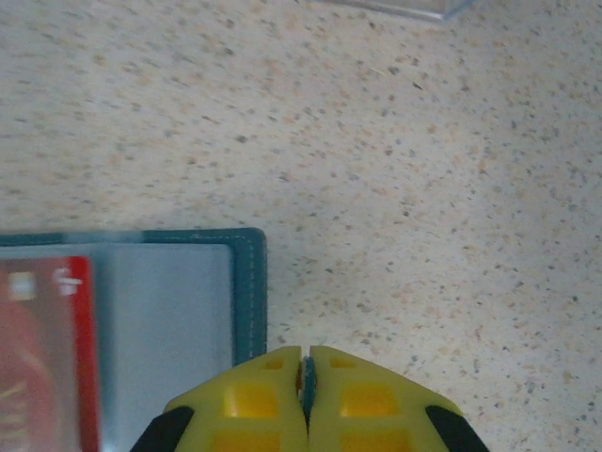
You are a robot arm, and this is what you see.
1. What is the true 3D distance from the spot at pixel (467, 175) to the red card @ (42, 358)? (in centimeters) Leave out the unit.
18.7
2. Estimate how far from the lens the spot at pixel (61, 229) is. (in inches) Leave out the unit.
6.1
